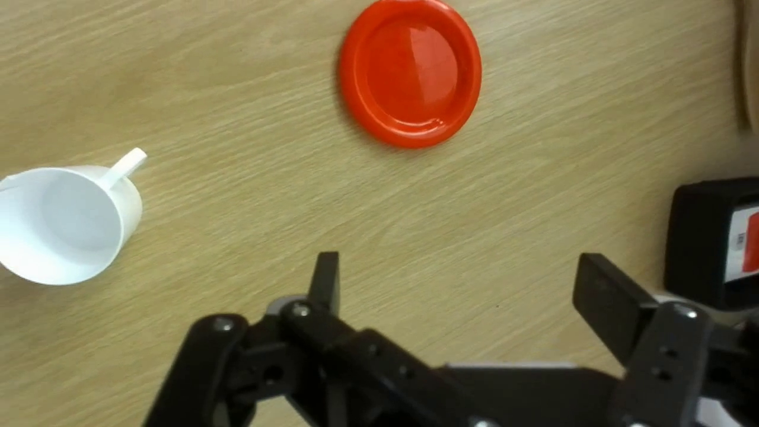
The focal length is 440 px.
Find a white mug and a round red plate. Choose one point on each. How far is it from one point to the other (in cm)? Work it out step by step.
White mug: pixel (72, 205), depth ≈ 29.5 cm
Round red plate: pixel (410, 55), depth ≈ 37.8 cm
Offset in the image plane ≈ 26.9 cm
Depth offset = 37.8 − 29.5 = 8.3 cm
Distance = √(offset in the image plane² + depth offset²) = √(26.9² + 8.3²) = 28.2 cm
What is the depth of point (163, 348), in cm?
36.3
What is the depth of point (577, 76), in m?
0.438
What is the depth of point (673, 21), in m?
0.461
